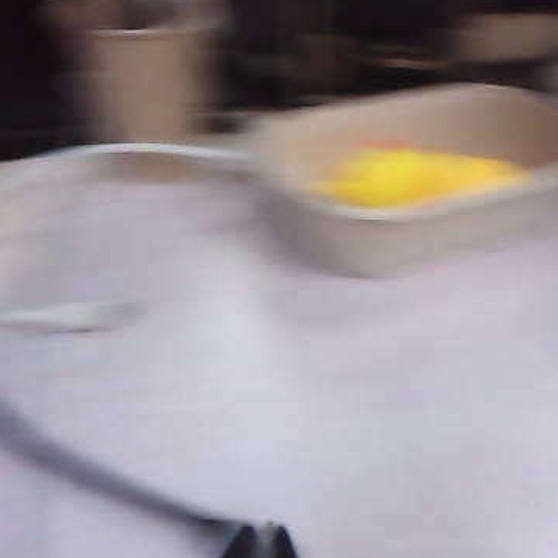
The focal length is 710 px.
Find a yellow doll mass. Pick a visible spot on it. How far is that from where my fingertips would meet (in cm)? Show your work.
Where the fingertips would meet: pixel (266, 550), depth ≈ 9.5 cm
Yellow doll mass: pixel (407, 175), depth ≈ 36.7 cm
Ahead = object depth - fingertip depth = 36.7 - 9.5 = 27.2 cm
Right of the fingertips ≈ 4.6 cm
Down from the fingertips ≈ -8.6 cm
Total distance = √(ahead² + right² + down²) = √(27.2² + 4.6² + (-8.6)²) = 28.9 cm
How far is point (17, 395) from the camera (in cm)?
27.6
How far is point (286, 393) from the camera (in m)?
0.284
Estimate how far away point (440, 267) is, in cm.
35.7
